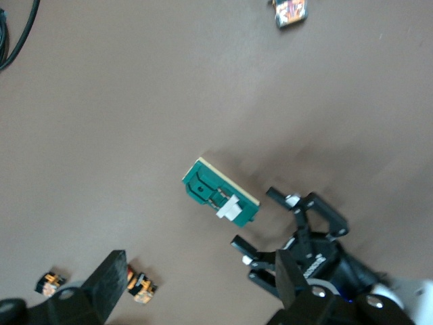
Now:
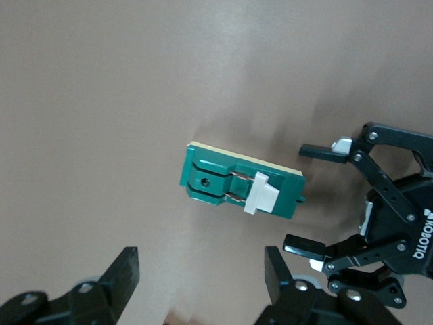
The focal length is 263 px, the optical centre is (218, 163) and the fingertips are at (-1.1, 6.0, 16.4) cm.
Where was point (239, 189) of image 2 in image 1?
[218, 199]
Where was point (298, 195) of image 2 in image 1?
[251, 216]
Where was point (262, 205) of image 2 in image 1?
[228, 215]
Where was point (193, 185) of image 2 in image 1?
[192, 187]
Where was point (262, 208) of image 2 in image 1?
[227, 217]
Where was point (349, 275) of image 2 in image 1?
[263, 273]
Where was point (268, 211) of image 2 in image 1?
[230, 219]
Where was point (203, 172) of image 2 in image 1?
[201, 183]
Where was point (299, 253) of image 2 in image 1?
[239, 249]
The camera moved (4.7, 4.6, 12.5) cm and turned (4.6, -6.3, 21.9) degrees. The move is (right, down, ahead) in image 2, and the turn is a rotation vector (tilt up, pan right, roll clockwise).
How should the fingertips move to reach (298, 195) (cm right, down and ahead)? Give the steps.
Match in image 1: (251, 216)
Lens distortion: small
Corrected for the turn = (251, 216) rotated by (-4.6, 6.3, -21.9) degrees = (303, 217)
Shift in y = 217 − 195 = 22 px
Pixels from centre = 217 − 163 = 54 px
Depth = (focal length × move down − pixels from centre × move ahead) / shift = (263 × 4.6 − 54 × 12.5) / 22 = (1209.8 − 675) / 22 = 534.8 / 22 = 24.3 cm
Right of the camera = (x − centre x) × depth / focal length = (298 − 218) × 24.3 / 263 = 7.4 cm
Down from the camera = (y − centre y) × depth / focal length = (195 − 163) × 24.3 / 263 = 3.0 cm
Offset = (right, down, depth) − fingertips = (7.4, 3.0, 24.3) − (-1.1, 6.0, 16.4) = (8.5, -3.0, 7.9) cm
Between the fingers? no
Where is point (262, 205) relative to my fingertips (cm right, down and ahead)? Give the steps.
Match in image 1: (228, 215)
Lens distortion: small
Corrected for the turn = (228, 215) rotated by (-4.6, 6.3, -21.9) degrees = (280, 224)
Shift in y = 224 − 205 = 19 px
Pixels from centre = 224 − 163 = 61 px
Depth = (focal length × move down − pixels from centre × move ahead) / shift = (263 × 4.6 − 61 × 12.5) / 19 = (1209.8 − 762.5) / 19 = 447.3 / 19 = 23.5 cm
Right of the camera = (x − centre x) × depth / focal length = (262 − 218) × 23.5 / 263 = 3.9 cm
Down from the camera = (y − centre y) × depth / focal length = (205 − 163) × 23.5 / 263 = 3.8 cm
Offset = (right, down, depth) − fingertips = (3.9, 3.8, 23.5) − (-1.1, 6.0, 16.4) = (5.0, -2.2, 7.1) cm
Between the fingers? no
